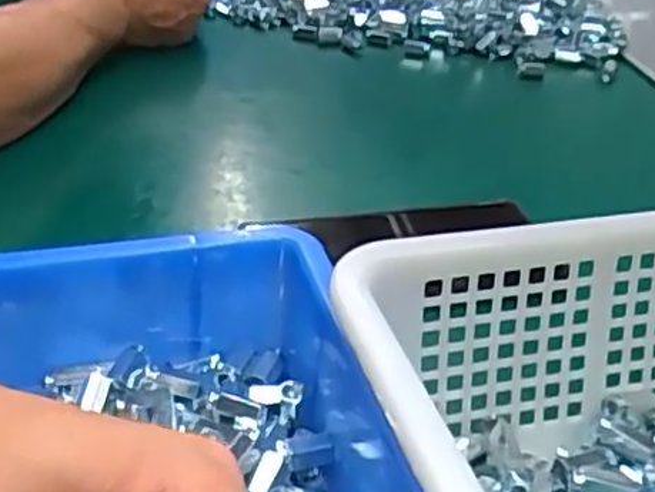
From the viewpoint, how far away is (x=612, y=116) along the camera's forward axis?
66.9cm

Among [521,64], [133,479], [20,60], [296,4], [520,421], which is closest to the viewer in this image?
[133,479]

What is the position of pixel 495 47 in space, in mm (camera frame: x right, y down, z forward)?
(144, -170, 714)

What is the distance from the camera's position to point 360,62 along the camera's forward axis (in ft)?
2.276

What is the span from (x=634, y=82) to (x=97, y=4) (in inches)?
16.53

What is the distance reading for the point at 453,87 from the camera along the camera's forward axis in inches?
26.91

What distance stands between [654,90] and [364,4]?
0.260 metres

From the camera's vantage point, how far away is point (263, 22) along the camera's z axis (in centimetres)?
74.9

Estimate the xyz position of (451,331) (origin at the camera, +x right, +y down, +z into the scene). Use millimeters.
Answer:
(46, 31, 326)

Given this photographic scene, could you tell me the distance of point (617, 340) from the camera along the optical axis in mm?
352

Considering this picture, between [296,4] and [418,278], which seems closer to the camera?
[418,278]

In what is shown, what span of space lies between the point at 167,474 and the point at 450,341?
17.5 centimetres

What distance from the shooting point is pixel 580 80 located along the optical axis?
0.697m

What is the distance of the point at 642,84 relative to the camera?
2.190 ft

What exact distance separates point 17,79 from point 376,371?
0.340 meters

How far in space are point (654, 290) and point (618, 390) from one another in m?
0.043

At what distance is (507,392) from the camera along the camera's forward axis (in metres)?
0.342

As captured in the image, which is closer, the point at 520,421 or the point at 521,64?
the point at 520,421

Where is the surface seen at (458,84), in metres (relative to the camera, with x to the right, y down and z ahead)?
(0.107, -0.132, 0.685)

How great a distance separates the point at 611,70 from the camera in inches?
27.81

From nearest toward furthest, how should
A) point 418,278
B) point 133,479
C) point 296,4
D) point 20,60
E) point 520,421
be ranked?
point 133,479, point 418,278, point 520,421, point 20,60, point 296,4

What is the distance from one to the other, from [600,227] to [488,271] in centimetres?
5.1

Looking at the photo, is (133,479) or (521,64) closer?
(133,479)
